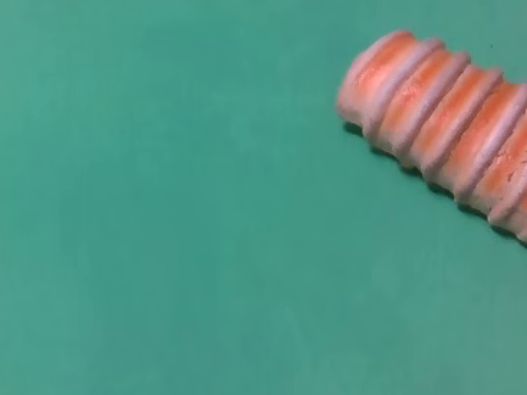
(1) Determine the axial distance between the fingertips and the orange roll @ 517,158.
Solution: Around 23.3 centimeters
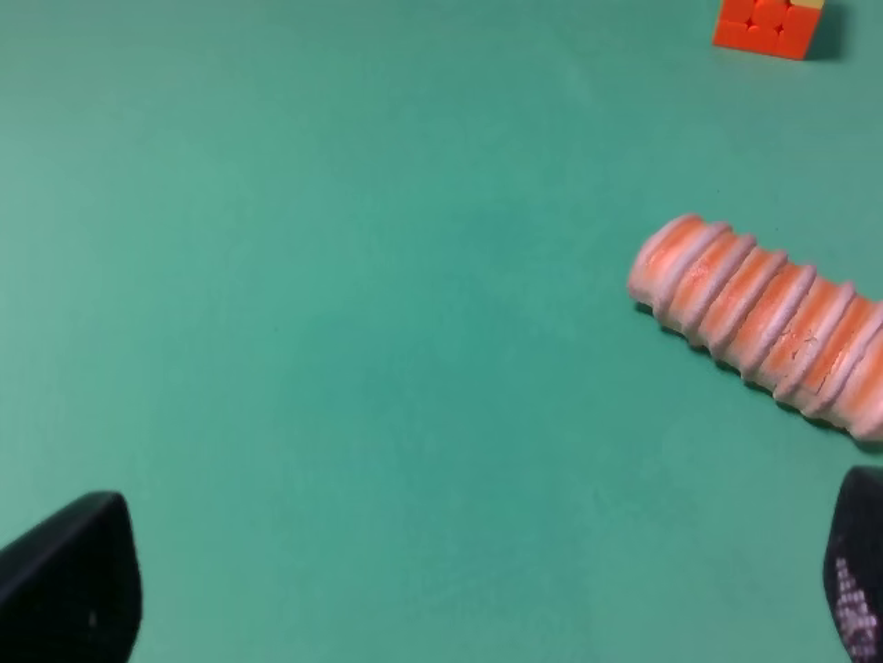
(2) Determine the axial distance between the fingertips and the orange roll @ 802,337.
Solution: Around 23.3 centimeters
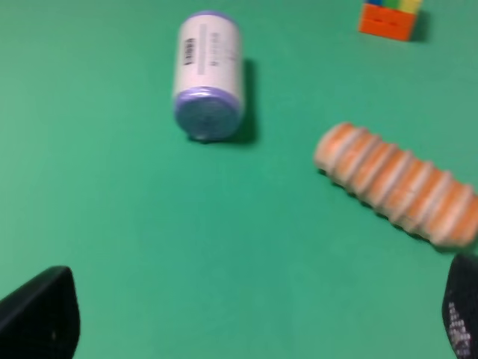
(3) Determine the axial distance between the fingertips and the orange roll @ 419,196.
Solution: Around 23.1 centimeters
